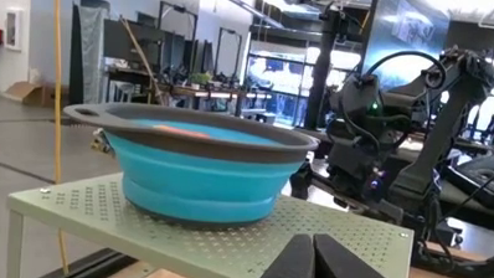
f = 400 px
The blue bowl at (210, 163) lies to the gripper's left.
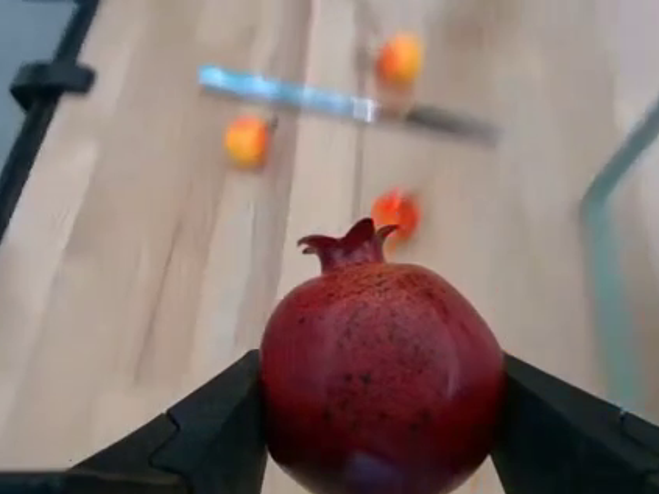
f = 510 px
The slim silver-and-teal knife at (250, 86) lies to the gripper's left.
